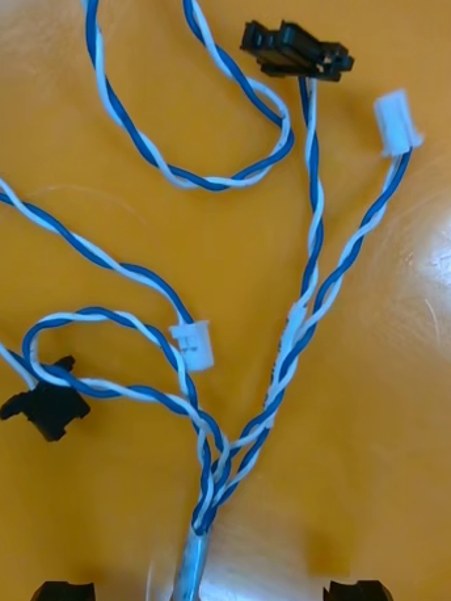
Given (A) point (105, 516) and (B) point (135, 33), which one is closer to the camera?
(B) point (135, 33)

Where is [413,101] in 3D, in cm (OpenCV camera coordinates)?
(2.9, -3.1, 8.4)

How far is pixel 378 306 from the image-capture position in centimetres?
9.2

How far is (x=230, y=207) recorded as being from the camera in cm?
8.7

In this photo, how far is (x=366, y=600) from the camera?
89mm

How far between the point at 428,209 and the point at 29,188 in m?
0.07

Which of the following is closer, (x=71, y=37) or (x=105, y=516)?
(x=71, y=37)

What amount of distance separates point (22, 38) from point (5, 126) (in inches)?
0.50

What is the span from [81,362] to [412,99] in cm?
7.0

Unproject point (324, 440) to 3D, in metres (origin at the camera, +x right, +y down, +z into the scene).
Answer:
(0.019, 0.027, 0.098)

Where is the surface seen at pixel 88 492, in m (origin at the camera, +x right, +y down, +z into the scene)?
(-0.027, 0.038, 0.098)

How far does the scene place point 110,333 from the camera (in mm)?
91

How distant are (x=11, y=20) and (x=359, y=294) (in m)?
0.07

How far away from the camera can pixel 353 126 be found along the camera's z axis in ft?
0.28

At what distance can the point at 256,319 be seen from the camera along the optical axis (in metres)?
0.09

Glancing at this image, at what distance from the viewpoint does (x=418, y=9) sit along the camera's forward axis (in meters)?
0.08

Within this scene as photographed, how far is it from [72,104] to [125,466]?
2.53 inches

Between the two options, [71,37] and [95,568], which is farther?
[95,568]

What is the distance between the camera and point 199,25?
7.8 cm

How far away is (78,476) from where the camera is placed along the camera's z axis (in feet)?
0.32
